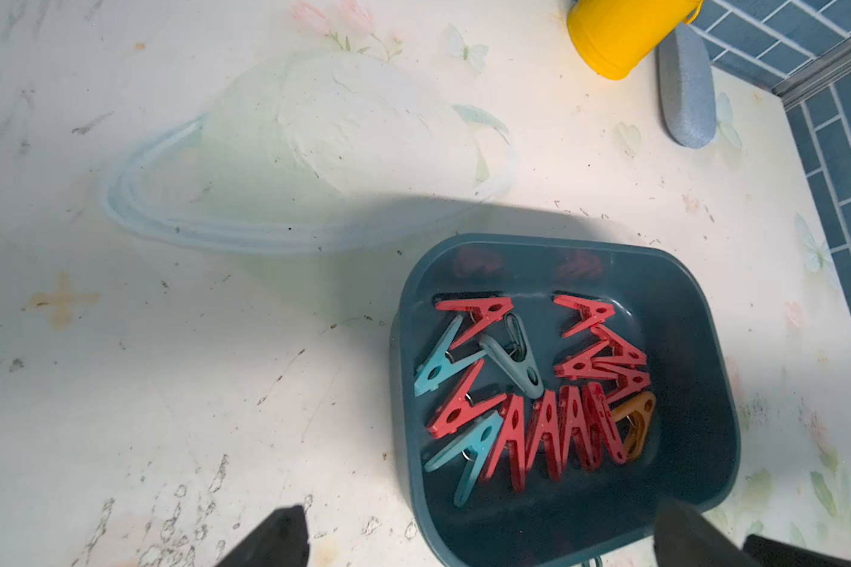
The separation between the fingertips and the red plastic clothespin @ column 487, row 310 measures 7.3 in.
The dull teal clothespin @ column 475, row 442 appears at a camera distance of 9.8 in.
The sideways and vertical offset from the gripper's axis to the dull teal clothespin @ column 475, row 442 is 0.1 in left and 4.3 in down.
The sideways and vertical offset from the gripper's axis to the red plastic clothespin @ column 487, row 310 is 0.2 in right and 2.2 in down.
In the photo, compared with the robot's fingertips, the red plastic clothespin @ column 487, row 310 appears higher.
